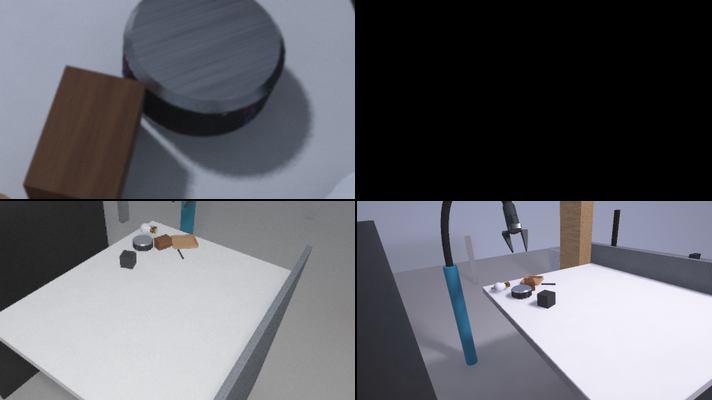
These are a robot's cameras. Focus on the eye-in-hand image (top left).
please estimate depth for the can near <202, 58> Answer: 26.0 centimeters
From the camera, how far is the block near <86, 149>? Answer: 21.9 centimeters
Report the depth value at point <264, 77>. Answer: 25.8 centimeters
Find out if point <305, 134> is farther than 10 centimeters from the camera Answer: Yes
